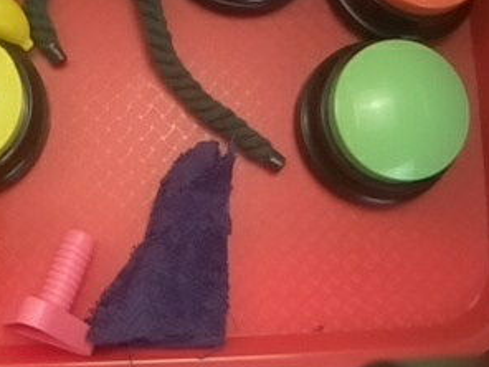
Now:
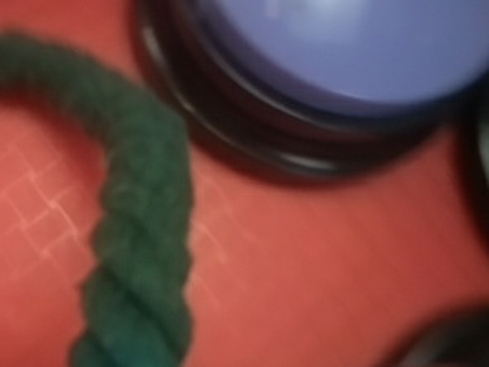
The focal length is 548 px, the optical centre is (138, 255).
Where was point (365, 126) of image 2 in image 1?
out of view
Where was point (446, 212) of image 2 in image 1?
[326, 15]
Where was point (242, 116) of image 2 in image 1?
out of view
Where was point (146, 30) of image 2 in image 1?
out of view
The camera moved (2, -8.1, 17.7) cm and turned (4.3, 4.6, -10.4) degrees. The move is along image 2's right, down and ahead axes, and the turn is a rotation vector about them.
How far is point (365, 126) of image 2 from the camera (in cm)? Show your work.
In image 1: out of view, so can't triangulate
Depth ≈ 11.2 cm
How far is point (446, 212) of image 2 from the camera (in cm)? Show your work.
In image 1: (326, 15)
Lens distortion: too large to triangulate
Depth ≈ 14.0 cm
